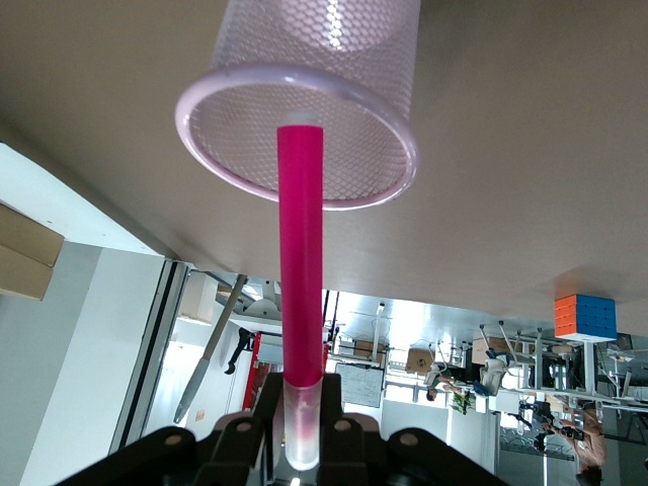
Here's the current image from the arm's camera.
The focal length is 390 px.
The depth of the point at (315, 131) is 12.7 cm.
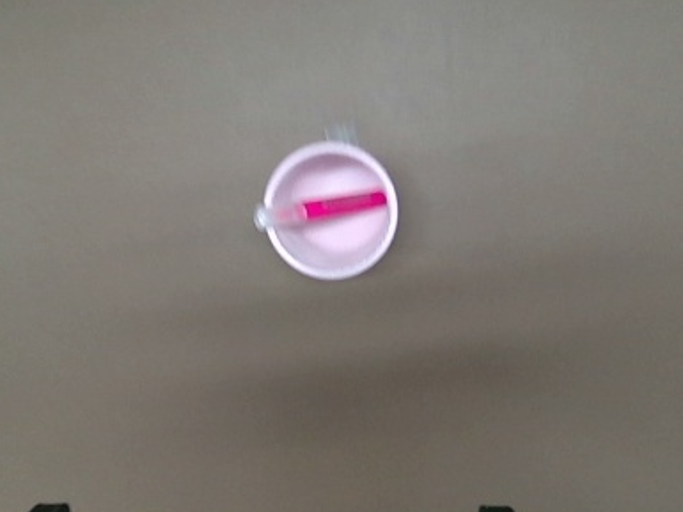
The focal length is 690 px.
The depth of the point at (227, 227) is 55.9 cm.
